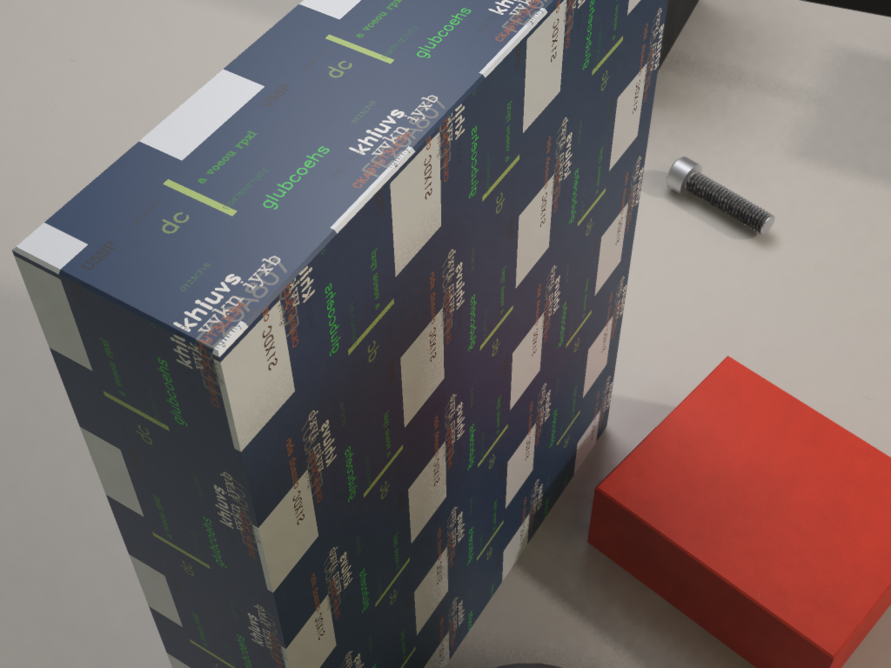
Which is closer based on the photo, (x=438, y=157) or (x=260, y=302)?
(x=260, y=302)

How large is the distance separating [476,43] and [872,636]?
1.060 feet

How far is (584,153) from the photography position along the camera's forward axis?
1.318 feet

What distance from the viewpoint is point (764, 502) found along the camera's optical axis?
0.510 meters

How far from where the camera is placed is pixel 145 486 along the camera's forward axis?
32.9cm

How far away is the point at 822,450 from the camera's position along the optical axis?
52.6 cm

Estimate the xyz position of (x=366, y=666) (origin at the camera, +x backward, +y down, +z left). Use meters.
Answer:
(-0.423, 0.110, 0.026)

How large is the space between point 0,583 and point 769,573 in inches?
12.39

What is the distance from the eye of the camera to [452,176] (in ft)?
1.051

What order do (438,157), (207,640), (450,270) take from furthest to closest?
(207,640) > (450,270) > (438,157)

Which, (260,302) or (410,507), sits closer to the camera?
(260,302)

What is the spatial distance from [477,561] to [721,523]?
0.098 m

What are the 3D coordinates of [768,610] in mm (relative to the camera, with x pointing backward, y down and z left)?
(-480, 103, -121)

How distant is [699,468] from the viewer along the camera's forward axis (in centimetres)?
52.1

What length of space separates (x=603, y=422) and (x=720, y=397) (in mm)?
58

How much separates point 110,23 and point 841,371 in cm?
48.2

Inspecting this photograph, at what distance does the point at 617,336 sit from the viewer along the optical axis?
53.5cm

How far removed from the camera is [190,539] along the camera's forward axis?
0.337 m

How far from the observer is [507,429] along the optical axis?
45.2 cm

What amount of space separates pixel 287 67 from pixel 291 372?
80 millimetres

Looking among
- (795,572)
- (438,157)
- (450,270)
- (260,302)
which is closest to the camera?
(260,302)

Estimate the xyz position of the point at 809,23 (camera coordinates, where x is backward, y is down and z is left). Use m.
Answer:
(-0.784, -0.190, -0.222)
